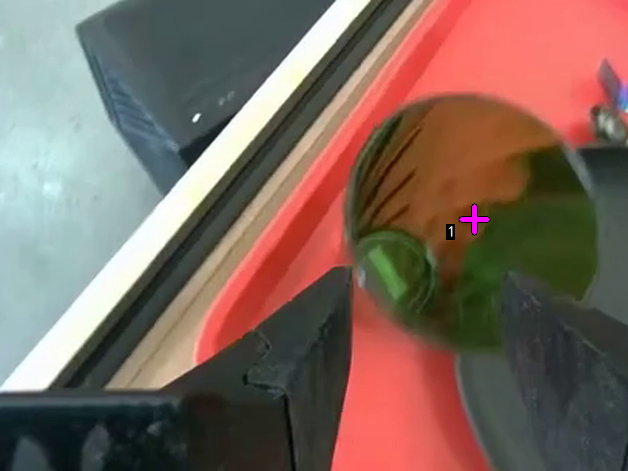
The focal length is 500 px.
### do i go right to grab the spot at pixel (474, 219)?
Yep.

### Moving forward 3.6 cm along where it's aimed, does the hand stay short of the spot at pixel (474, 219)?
Yep.

